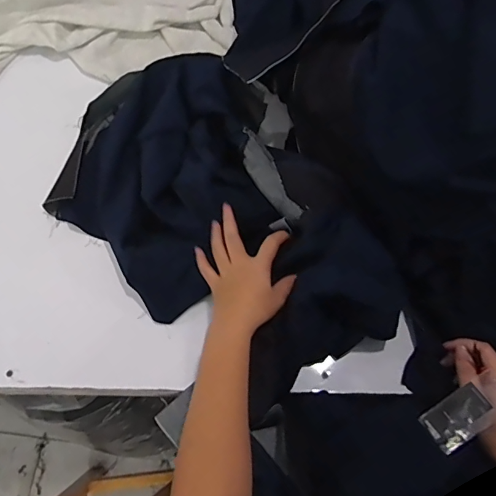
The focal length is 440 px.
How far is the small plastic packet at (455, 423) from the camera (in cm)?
46.2
